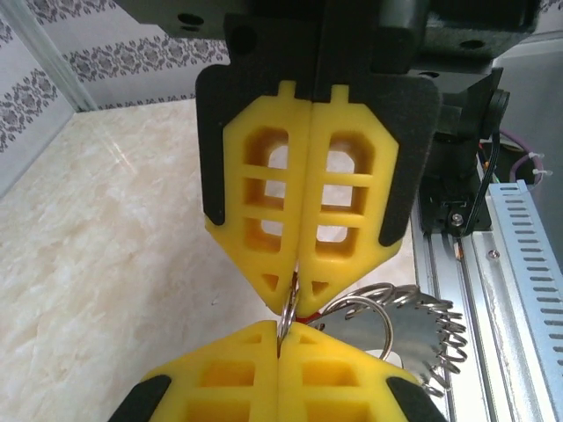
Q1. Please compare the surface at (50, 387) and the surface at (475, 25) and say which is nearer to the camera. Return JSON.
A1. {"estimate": "surface at (475, 25)"}

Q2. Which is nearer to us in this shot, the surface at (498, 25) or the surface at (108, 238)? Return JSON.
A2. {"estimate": "surface at (498, 25)"}

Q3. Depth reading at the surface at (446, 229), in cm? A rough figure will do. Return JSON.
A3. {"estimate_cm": 38}

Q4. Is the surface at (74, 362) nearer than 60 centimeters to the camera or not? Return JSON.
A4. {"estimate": true}

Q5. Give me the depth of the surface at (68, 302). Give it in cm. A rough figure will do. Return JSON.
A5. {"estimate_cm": 44}

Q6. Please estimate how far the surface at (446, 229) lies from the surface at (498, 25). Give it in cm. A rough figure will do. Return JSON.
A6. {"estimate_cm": 33}

